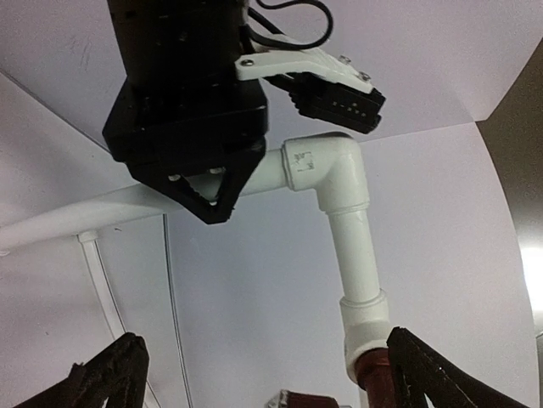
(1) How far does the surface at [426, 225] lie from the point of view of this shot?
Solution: approx. 24.7 in
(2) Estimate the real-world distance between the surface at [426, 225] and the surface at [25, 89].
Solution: approx. 33.5 in
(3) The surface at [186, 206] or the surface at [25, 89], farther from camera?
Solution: the surface at [25, 89]
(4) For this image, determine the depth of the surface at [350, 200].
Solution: approx. 6.5 in
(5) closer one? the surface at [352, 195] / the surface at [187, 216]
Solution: the surface at [352, 195]
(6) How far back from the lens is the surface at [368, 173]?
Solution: approx. 27.2 in
